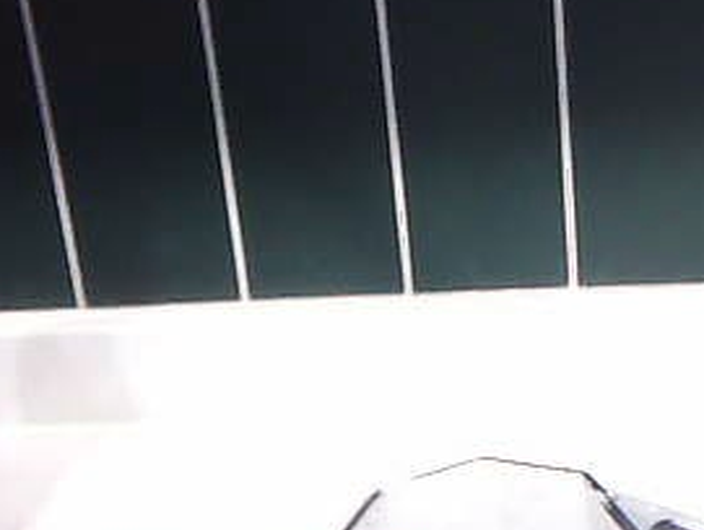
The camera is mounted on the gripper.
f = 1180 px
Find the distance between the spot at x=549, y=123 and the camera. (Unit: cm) 51.3 cm
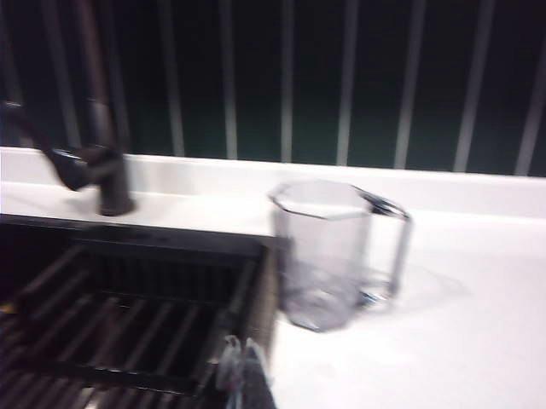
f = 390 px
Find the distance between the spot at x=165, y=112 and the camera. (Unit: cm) 54.0 cm
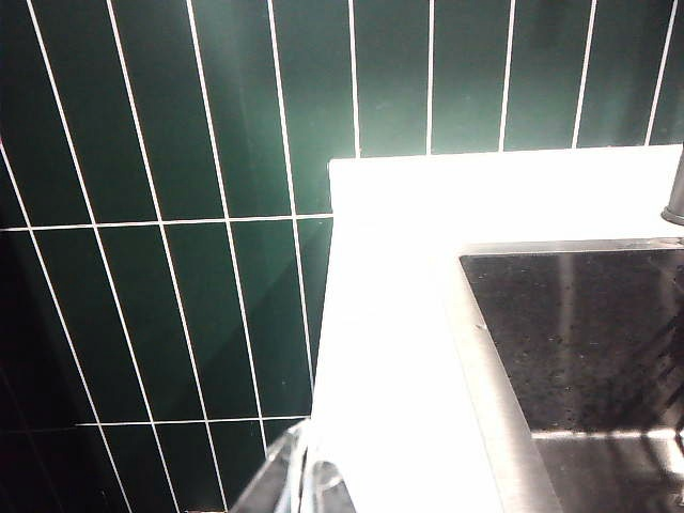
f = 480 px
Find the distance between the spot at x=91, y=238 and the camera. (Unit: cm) 57.0 cm
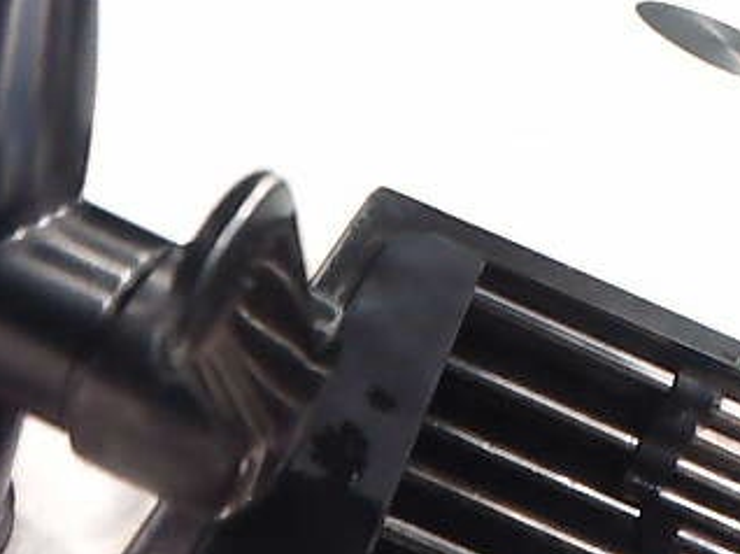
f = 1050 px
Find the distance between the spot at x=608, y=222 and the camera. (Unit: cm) 49.0 cm
